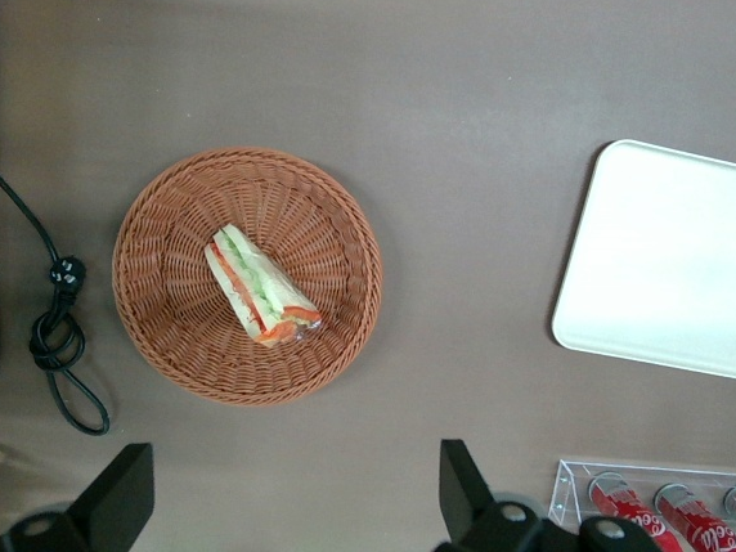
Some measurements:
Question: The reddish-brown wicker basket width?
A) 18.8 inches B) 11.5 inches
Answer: B) 11.5 inches

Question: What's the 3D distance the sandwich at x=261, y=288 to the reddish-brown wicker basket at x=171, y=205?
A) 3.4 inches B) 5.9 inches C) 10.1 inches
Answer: B) 5.9 inches

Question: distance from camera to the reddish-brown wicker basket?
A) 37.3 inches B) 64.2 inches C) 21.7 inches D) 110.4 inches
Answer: C) 21.7 inches

